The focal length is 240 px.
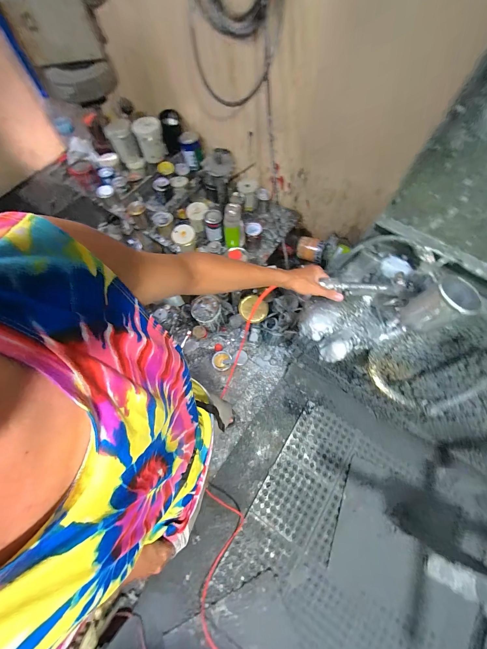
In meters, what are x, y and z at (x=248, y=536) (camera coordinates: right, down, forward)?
(0.022, 1.003, 1.155)

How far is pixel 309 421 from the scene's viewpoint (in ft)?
4.455

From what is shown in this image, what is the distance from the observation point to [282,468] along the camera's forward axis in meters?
1.268

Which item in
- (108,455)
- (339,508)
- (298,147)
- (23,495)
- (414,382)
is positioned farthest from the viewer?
(339,508)

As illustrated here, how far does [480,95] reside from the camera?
32.1 cm

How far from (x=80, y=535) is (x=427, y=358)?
83.1 cm

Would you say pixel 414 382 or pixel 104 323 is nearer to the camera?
pixel 104 323

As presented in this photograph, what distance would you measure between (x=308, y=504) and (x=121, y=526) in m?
1.277

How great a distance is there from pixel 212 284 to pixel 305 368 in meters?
1.107

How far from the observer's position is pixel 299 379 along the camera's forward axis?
1431 mm

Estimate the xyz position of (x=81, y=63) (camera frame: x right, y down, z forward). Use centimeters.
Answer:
(-59.7, -95.9, 89.8)

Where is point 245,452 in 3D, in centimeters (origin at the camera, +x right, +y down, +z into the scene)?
(1.0, 68.6, 130.4)

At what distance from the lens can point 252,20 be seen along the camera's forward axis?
76.0 cm

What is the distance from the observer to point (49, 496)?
171mm

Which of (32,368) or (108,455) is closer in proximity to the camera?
(32,368)

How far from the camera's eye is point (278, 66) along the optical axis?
31.79 inches

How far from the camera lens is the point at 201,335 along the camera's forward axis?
1471 mm

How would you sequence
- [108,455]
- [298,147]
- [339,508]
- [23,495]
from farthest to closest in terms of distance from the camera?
[339,508] > [298,147] > [108,455] > [23,495]

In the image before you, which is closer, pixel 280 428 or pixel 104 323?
pixel 104 323

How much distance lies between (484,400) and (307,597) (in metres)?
1.132

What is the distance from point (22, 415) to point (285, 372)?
1388mm

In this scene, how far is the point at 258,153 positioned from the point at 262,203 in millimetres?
225

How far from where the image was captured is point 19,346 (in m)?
0.158
